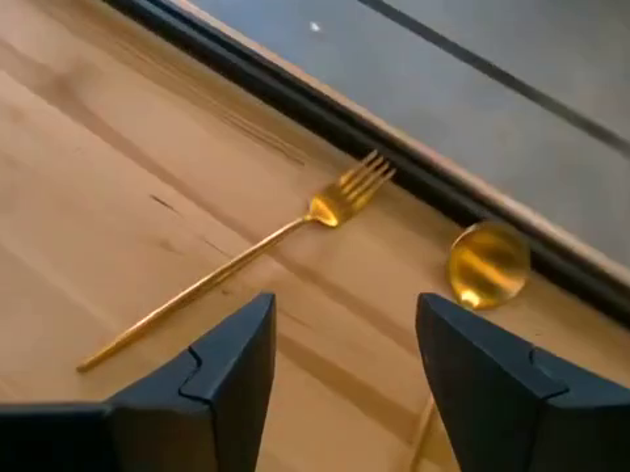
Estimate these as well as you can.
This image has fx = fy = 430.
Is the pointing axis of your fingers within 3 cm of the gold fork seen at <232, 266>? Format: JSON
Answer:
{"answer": false}
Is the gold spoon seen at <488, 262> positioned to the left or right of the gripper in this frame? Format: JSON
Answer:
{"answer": "right"}
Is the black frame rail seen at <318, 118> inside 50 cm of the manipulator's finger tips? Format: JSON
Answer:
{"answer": true}
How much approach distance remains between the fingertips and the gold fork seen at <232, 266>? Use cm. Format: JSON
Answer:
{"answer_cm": 14.1}
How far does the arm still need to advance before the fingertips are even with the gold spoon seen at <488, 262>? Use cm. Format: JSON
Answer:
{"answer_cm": 14.7}
